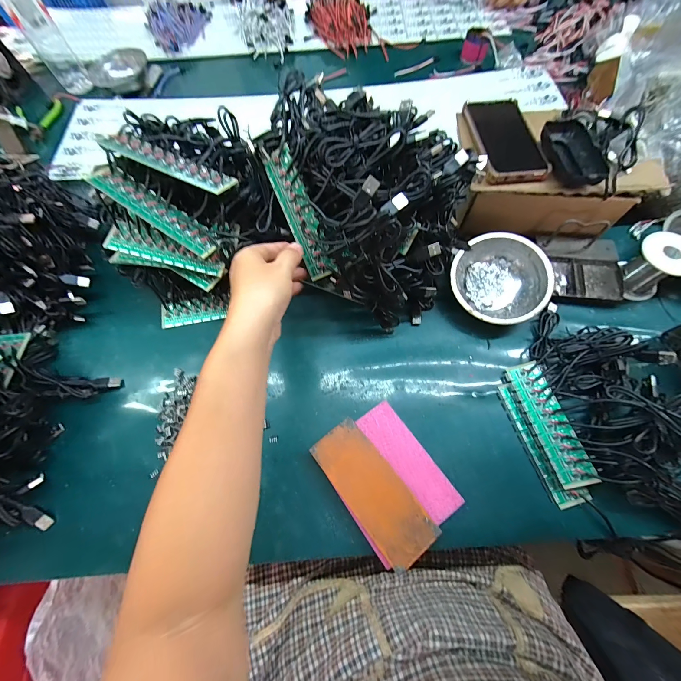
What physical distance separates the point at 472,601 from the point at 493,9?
1.224 metres

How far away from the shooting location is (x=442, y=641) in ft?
0.947

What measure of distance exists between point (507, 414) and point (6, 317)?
68.9 centimetres

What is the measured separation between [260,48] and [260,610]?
1.100 meters

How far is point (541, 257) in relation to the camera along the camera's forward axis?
39.8cm

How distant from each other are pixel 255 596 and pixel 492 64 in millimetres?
1082

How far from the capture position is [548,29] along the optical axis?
696 mm

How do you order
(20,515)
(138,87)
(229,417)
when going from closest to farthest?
(229,417), (20,515), (138,87)

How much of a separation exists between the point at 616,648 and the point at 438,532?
14.57 inches

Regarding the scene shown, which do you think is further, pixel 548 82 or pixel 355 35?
pixel 355 35

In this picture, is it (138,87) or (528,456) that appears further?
(138,87)

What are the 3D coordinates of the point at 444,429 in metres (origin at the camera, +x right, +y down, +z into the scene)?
(0.128, 0.109, 0.362)

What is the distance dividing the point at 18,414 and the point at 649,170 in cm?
83.4

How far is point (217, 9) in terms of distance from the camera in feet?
2.568

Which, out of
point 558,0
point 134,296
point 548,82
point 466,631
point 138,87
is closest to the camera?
point 466,631

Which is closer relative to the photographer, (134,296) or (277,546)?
(277,546)

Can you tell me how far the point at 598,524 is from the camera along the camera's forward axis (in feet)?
1.039

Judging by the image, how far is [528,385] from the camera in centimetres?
37.2

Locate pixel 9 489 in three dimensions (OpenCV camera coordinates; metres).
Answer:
(-0.369, 0.166, 0.330)

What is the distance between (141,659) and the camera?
0.168m

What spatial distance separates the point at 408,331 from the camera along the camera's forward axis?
0.418 metres

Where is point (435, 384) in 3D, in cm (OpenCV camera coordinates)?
(12.4, 5.8, 38.7)

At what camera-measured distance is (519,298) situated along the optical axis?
1.386 ft
